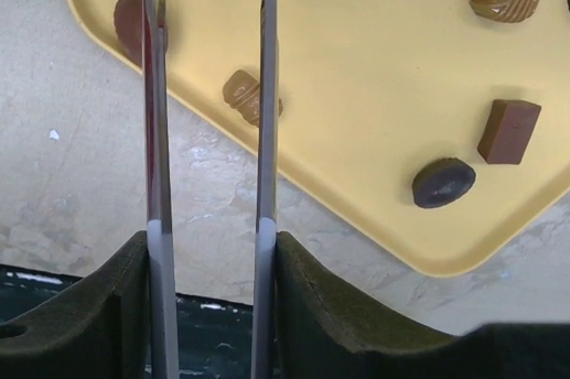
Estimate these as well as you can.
what's the side-to-side gap from the fingers to the yellow tray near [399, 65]
Tell me briefly.
Just about 10.1 centimetres right.
Which way must you shift to be aligned with the chocolate near [513, 117]: left or right? Answer in a sentence.
I'm going with right.
how far do I still have to push forward to be even with the yellow tray
Tell me briefly.
13.5 centimetres along the approach axis.
Give me the range from the camera to the chocolate near [513, 117]. Tell me briefly.
26.3 centimetres or so.
